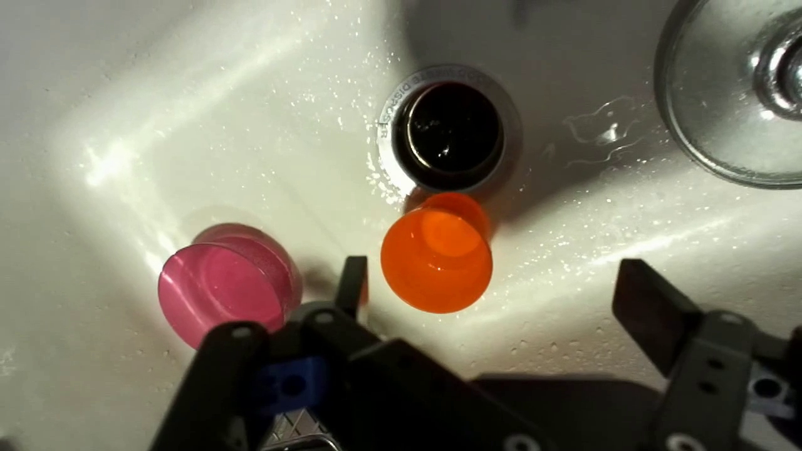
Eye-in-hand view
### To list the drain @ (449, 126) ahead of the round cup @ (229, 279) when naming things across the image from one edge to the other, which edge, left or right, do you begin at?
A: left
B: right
B

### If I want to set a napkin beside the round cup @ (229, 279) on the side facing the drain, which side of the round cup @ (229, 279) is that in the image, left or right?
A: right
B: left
A

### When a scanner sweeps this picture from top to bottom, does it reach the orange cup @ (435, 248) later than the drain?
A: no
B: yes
B

